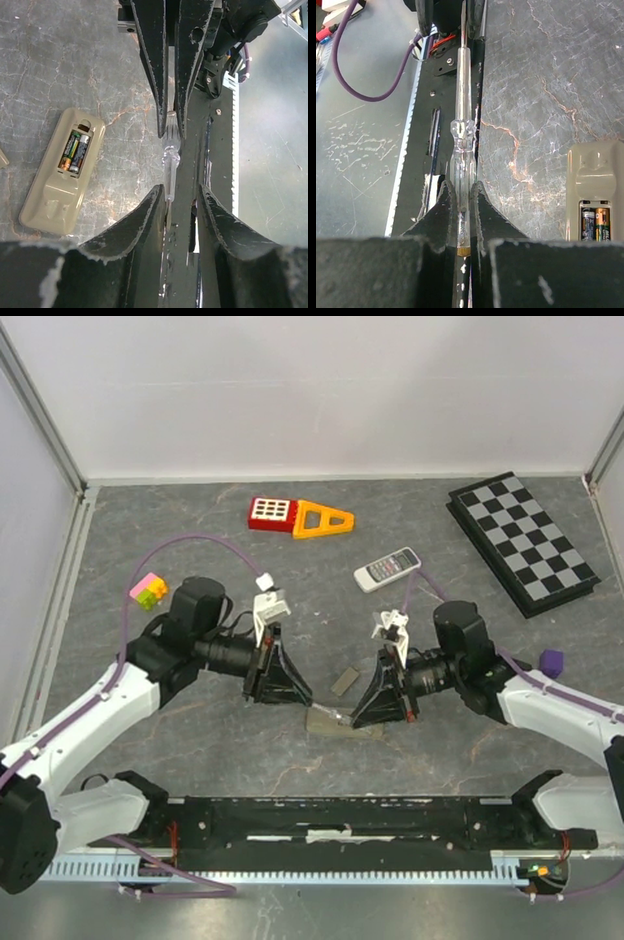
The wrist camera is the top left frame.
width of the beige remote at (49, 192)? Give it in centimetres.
5
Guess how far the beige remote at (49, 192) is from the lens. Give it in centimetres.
26
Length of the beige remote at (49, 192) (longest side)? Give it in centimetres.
13
